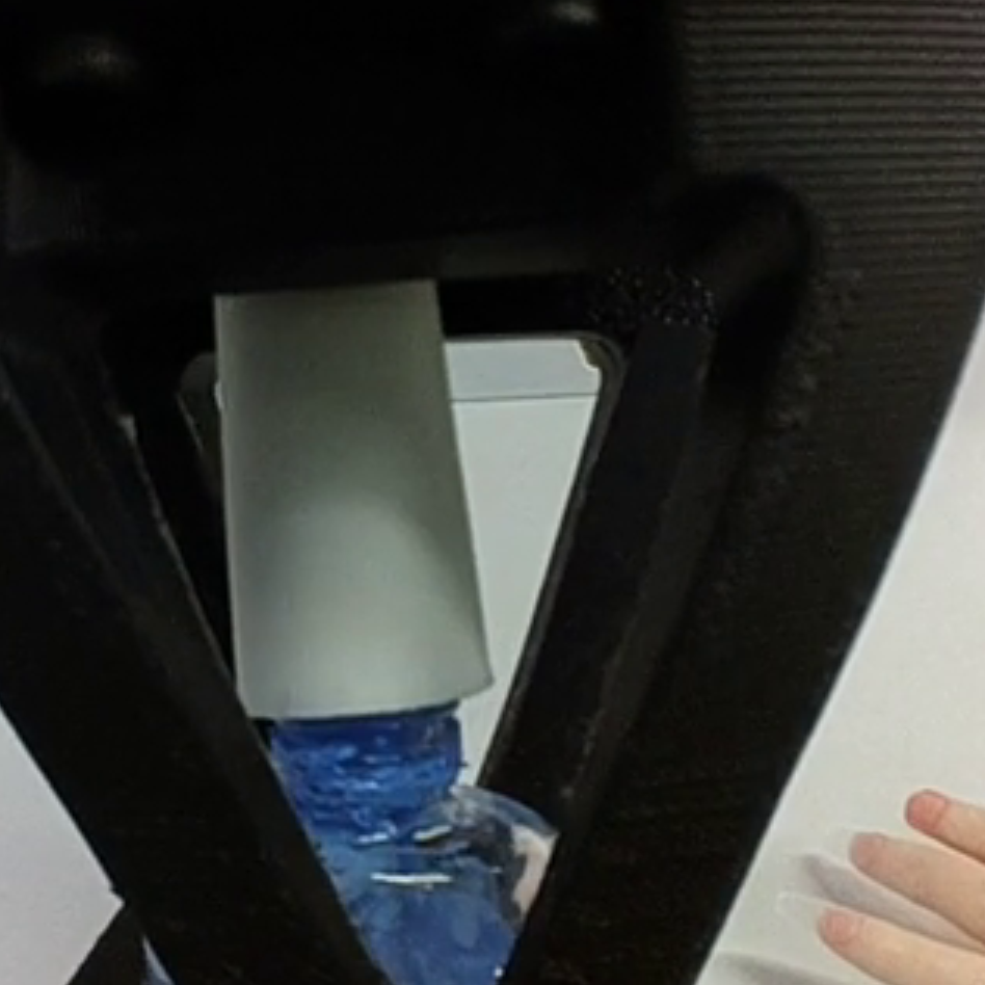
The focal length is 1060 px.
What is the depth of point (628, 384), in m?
0.08
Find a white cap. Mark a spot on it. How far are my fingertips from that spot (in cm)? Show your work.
Where the fingertips would meet: at (364, 917), depth ≈ 9.3 cm
White cap: at (356, 618), depth ≈ 6.2 cm
Ahead = object depth − fingertip depth = 6.2 − 9.3 = -3.1 cm
Right of the fingertips ≈ 0.0 cm
Down from the fingertips ≈ -3.8 cm
Distance = √(ahead² + right² + down²) = √((-3.1)² + 0.0² + (-3.8)²) = 4.9 cm
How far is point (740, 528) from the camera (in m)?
0.04
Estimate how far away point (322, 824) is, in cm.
6.1
